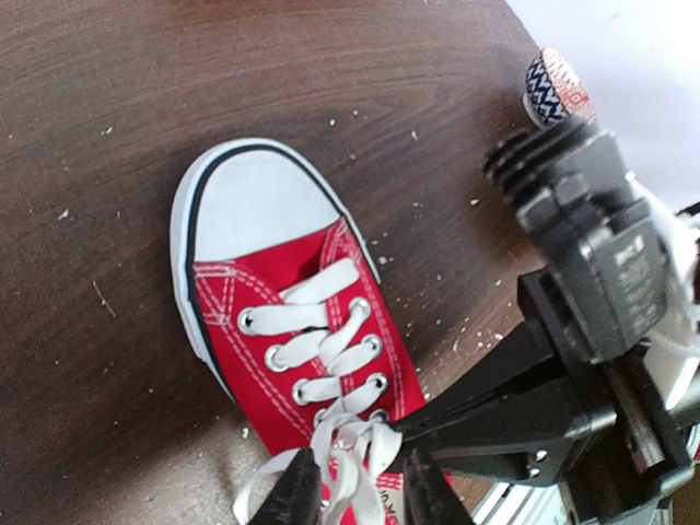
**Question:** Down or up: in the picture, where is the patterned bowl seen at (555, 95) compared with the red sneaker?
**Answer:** up

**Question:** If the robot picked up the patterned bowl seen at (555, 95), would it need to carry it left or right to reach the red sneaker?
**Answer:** left

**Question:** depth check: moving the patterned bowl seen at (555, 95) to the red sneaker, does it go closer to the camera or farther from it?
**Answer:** closer

